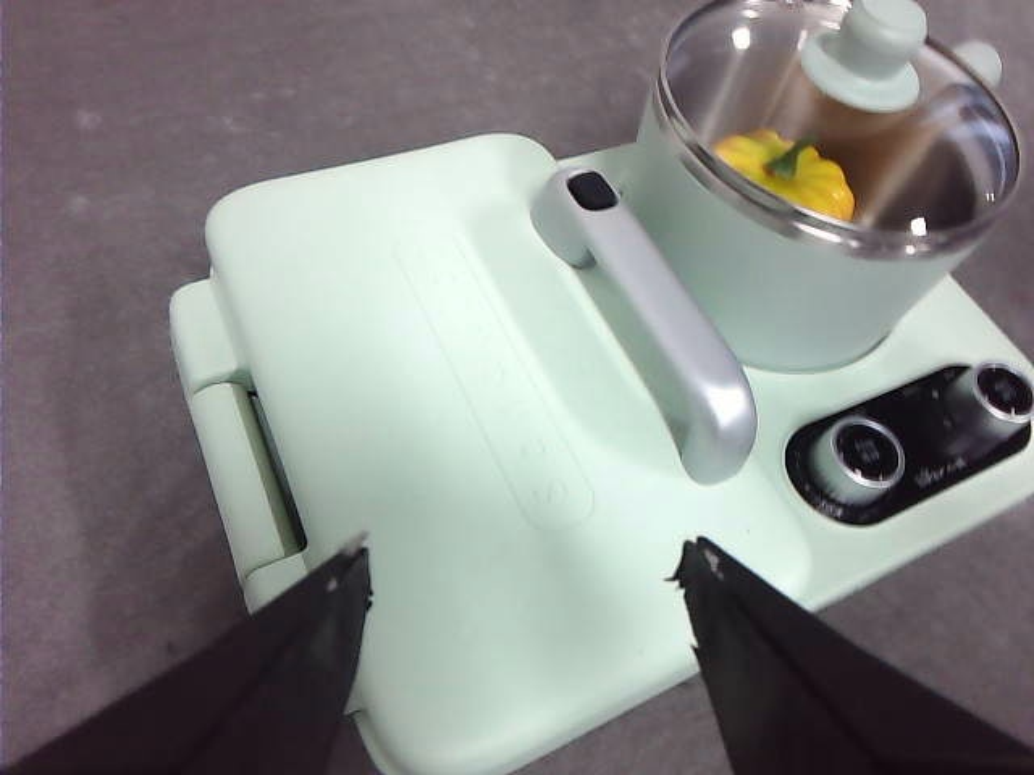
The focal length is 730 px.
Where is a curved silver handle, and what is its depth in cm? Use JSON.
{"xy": [661, 339], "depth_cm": 26.2}
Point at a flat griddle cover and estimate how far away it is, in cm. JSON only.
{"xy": [438, 406], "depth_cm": 27.6}
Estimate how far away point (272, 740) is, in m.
0.09
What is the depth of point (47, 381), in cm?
35.4
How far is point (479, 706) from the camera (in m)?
0.23
